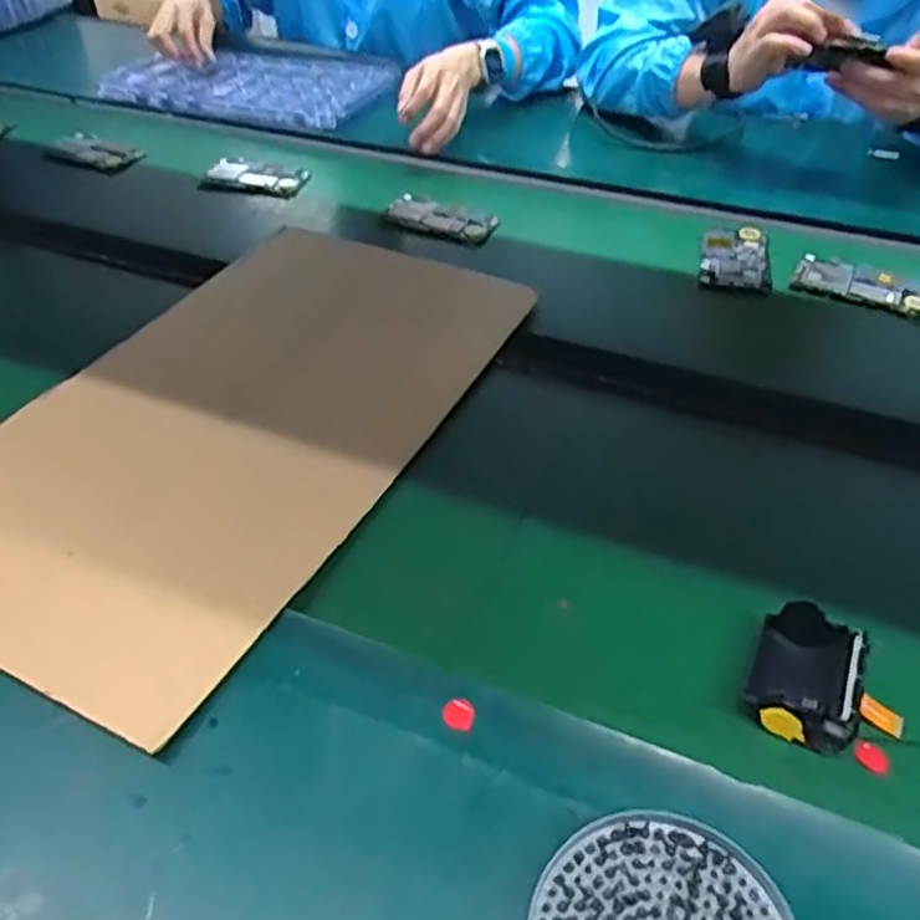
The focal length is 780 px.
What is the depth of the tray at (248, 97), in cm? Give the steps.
Edge pixels: (104, 74), (388, 93)
Real span: about 38.9 cm
Apparent span = sqrt((388 - 104)^2 + (93 - 74)^2) = 285 px
Depth = focal length * real span / apparent span = 780 * 38.9 / 285 = 106.5 cm
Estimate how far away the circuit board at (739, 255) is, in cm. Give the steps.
Edge pixels: (698, 269), (770, 269)
Real span: about 7.2 cm
Apparent span = 770 - 698 = 72 px
Depth = focal length * real span / apparent span = 780 * 7.2 / 72 = 78.0 cm
